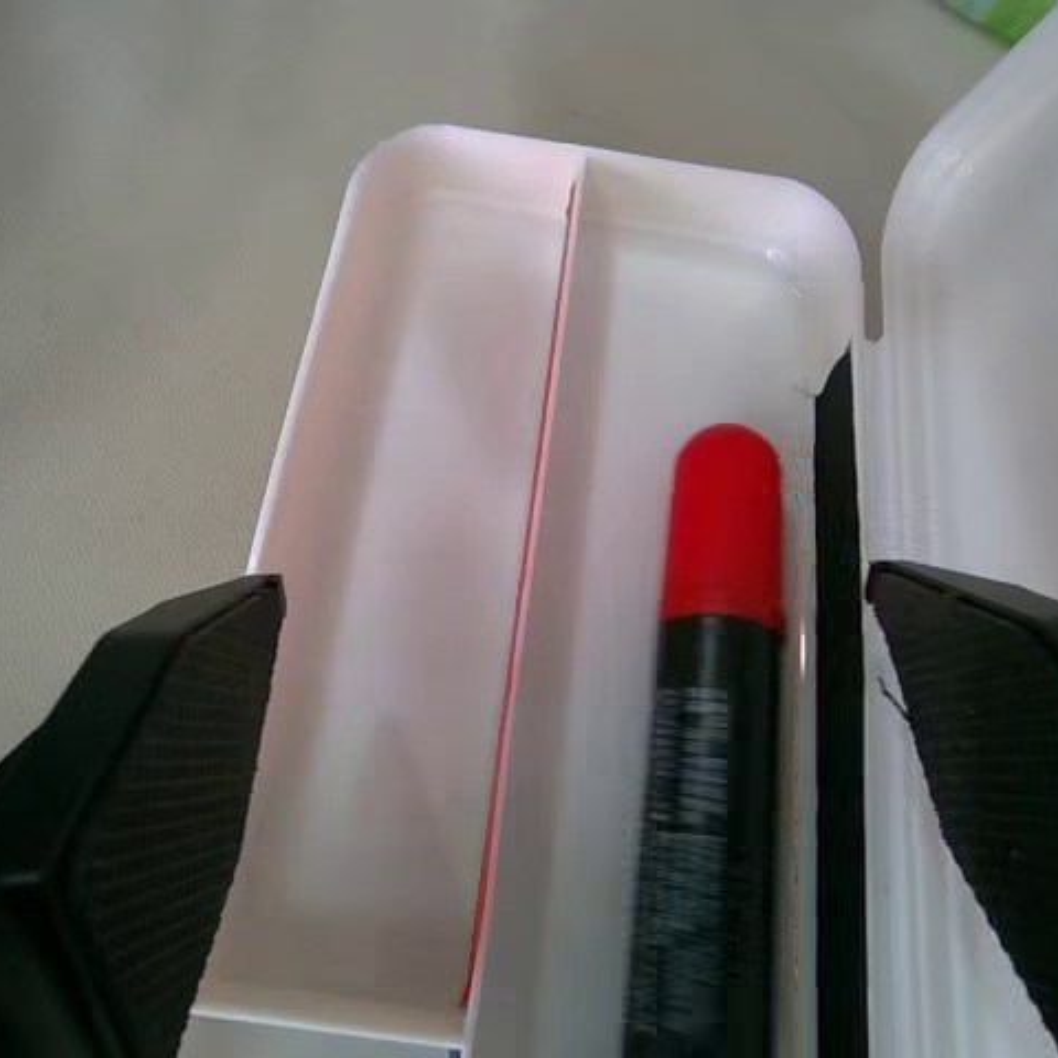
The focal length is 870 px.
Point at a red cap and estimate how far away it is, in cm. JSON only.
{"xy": [724, 534], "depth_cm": 12.9}
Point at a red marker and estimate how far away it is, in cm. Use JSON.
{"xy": [704, 926], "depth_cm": 10.9}
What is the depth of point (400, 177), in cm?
16.3
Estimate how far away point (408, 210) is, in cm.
16.6
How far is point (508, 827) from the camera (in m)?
0.12
